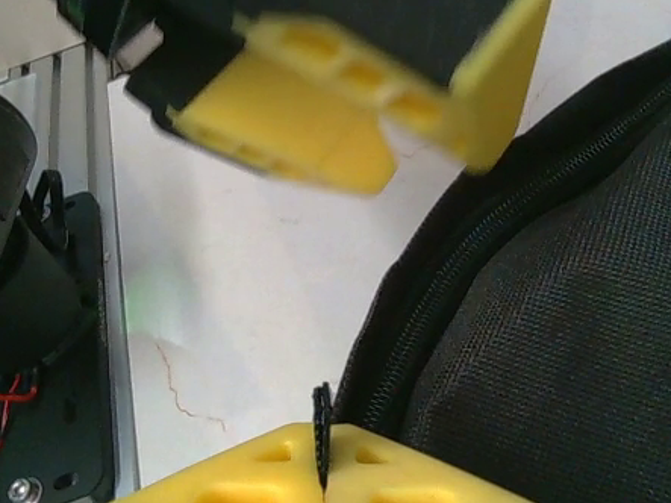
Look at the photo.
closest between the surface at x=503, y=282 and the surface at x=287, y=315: The surface at x=503, y=282
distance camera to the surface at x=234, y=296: 0.309 meters
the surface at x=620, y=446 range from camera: 0.123 meters
